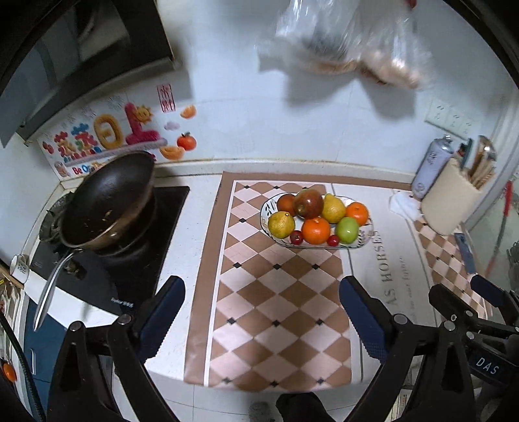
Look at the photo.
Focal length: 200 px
[request] Suppose the image were accidentally flipped left-to-right. On which side of centre would the green apple then be, left or right?
A: right B: left
[reply] B
[request] If someone blew on the green apple from the side facing away from the middle of the photo, which way would it drift in the image, left or right?
A: left B: right
[reply] A
